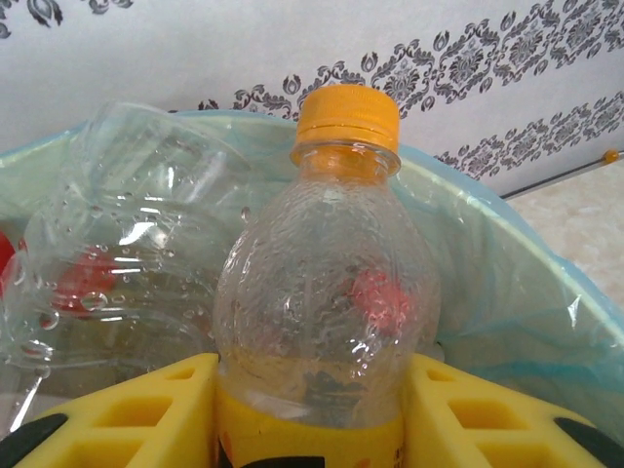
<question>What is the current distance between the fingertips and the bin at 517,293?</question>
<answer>6.3 cm</answer>
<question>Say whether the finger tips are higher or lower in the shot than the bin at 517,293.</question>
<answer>lower</answer>
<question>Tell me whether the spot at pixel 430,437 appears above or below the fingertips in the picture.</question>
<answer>below</answer>
